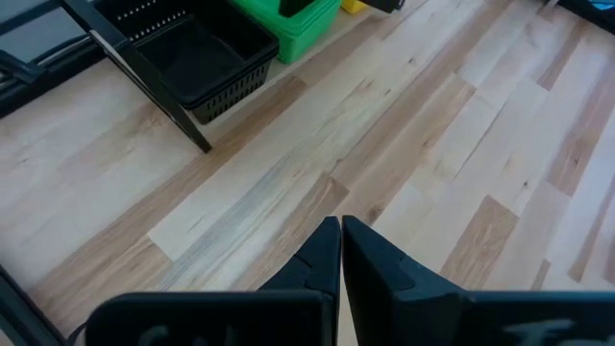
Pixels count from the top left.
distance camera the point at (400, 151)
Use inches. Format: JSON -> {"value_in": 15.8}
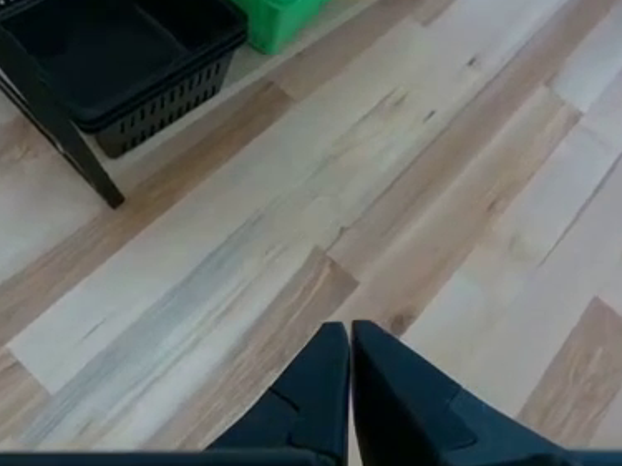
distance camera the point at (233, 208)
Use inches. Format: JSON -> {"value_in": 15.0}
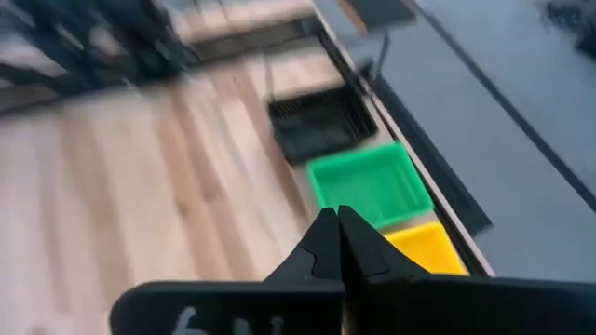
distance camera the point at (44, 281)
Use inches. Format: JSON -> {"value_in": 16.9}
